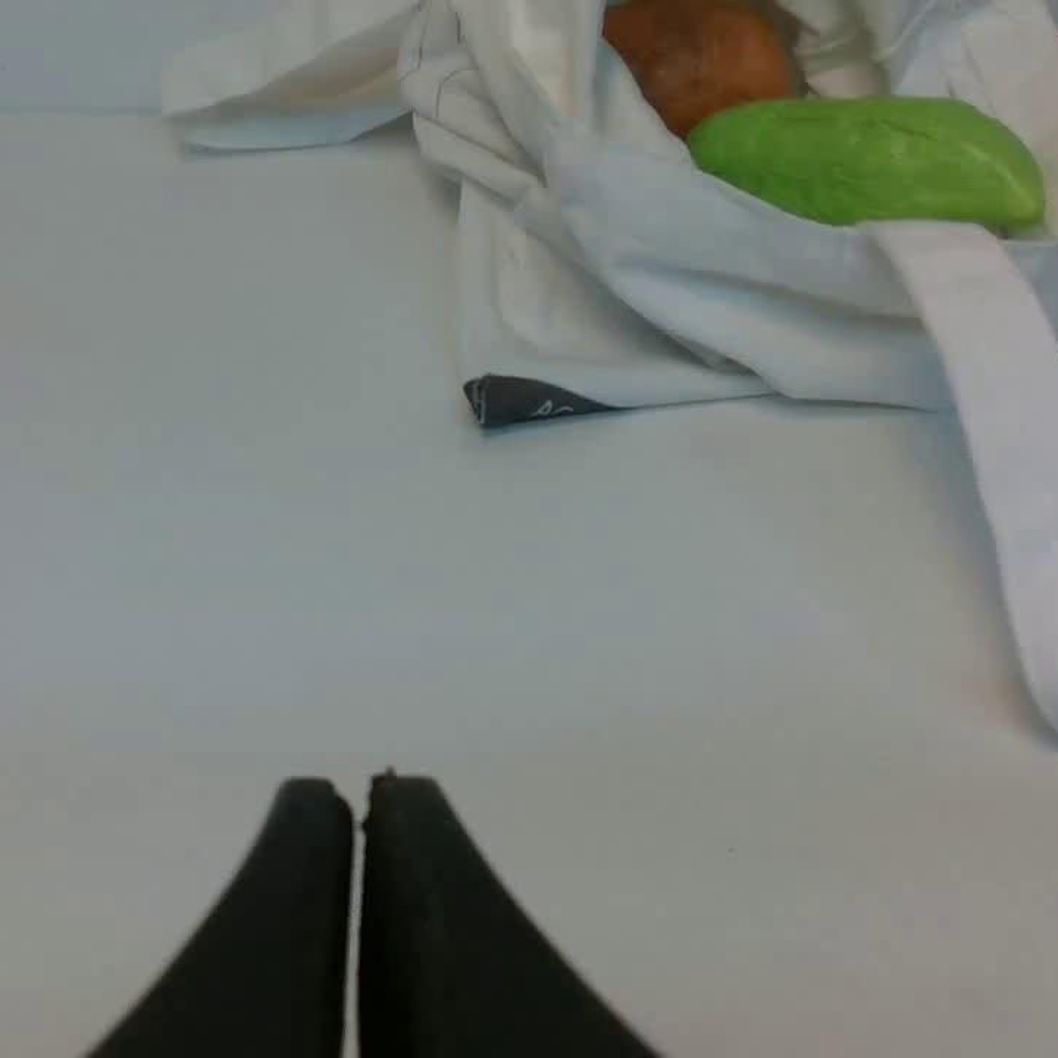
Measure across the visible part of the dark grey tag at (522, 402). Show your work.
Physical size ≈ 4.1 cm
Endpoints: (469, 402), (603, 402)
Size in pixels = 603 − 469 = 134 px
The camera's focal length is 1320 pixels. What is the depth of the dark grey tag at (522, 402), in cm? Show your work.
Depth = focal length × physical size / size in pixels = 1320 × 4.1 / 134 = 40.4 cm
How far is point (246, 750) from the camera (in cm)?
30.1
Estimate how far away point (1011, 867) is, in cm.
27.9
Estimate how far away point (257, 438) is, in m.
0.39
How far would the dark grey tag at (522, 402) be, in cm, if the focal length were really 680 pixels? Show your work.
Depth = focal length × physical size / size in pixels = 680 × 4.1 / 134 = 20.8 cm
